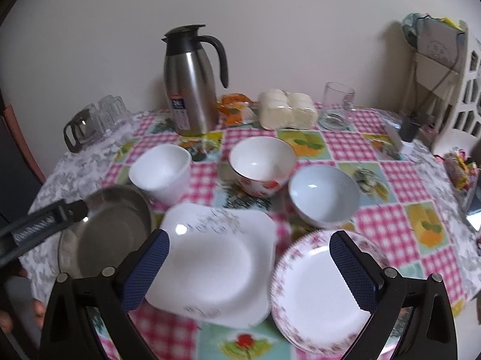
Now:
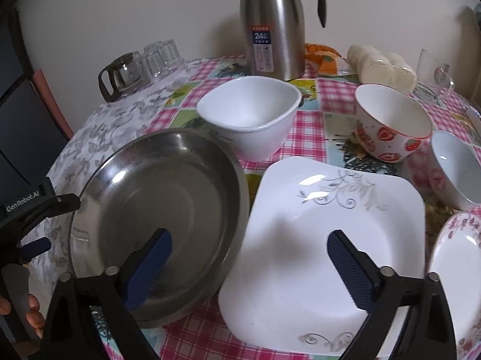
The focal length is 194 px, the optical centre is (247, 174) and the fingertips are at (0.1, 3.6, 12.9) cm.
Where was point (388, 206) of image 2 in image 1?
[247, 230]
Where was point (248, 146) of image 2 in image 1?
[160, 197]
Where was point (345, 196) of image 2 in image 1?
[218, 225]
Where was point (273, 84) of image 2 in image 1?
[174, 151]
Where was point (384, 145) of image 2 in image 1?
[249, 187]
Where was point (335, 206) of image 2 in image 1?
[212, 232]
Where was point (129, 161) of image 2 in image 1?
[92, 207]
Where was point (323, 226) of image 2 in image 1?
[203, 245]
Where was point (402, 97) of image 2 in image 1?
[278, 143]
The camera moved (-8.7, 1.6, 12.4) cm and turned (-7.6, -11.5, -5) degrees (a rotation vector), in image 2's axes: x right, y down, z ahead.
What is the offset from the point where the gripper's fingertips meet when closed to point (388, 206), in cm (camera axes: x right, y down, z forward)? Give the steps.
Match in image 1: (247, 230)
Lens distortion: too large to triangulate
Estimated depth ≈ 15.1 cm
Right of the camera ≈ 13.7 cm
Down from the camera ≈ 3.2 cm
From the fingertips = (right, down, depth) - fingertips = (13.7, 3.2, 15.1) - (0.1, 3.6, 12.9) = (13.6, -0.4, 2.2) cm
Between the fingers? no
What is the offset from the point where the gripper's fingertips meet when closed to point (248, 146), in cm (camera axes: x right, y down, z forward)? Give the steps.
Match in image 1: (160, 197)
Lens distortion: too large to triangulate
Estimated depth ≈ 19.7 cm
Right of the camera = (x - centre x) * depth / focal length = (248 - 247) * 19.7 / 194 = 0.1 cm
Down from the camera = (y - centre y) * depth / focal length = (146 - 174) * 19.7 / 194 = -2.8 cm
From the fingertips = (right, down, depth) - fingertips = (0.1, -2.8, 19.7) - (0.1, 3.6, 12.9) = (0.0, -6.4, 6.8) cm
Between the fingers? no
